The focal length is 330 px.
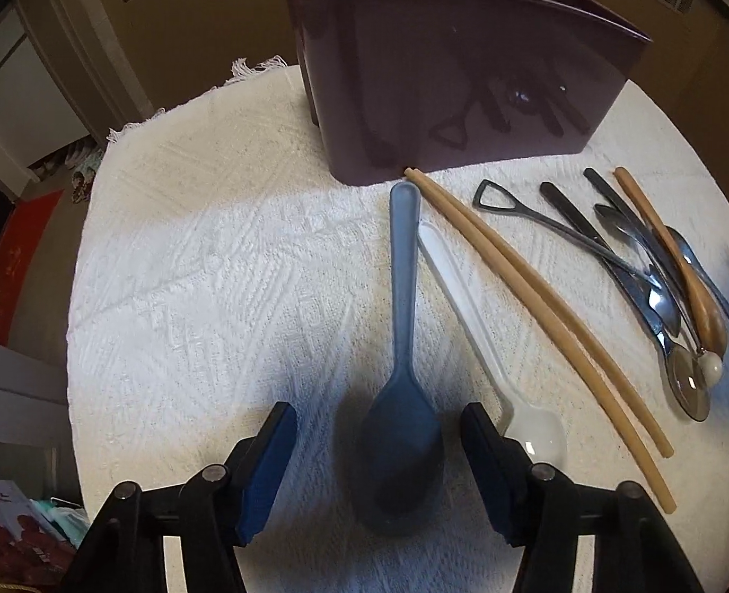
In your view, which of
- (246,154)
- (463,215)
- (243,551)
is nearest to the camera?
(243,551)

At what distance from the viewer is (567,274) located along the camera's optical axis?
140 mm

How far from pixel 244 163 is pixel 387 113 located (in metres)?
0.09

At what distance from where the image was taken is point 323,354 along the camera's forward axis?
0.426 feet

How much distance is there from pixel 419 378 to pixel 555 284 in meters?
0.08

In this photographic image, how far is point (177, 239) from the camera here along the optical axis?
0.16 m

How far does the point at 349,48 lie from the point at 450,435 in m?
0.15

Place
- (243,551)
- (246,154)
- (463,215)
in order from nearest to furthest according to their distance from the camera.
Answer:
(243,551) → (463,215) → (246,154)

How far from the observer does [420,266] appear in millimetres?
143

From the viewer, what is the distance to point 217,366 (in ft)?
0.42

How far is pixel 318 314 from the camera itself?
136 millimetres

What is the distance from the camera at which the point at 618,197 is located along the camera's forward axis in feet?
0.51

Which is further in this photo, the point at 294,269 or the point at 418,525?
the point at 294,269

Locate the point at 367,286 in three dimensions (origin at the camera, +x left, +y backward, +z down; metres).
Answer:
(-0.001, -0.140, -0.004)

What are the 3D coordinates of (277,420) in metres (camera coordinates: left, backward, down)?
(0.030, -0.102, 0.041)

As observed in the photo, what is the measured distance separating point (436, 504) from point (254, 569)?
0.08 meters

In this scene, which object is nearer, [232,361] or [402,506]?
[402,506]

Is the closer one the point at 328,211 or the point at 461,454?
the point at 461,454

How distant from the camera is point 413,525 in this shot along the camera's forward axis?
0.10 metres

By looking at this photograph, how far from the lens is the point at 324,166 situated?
0.17 meters

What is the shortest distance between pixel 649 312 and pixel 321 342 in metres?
0.17

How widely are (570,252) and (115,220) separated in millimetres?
275

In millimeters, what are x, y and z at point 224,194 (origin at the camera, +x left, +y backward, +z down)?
(78, -165, -58)
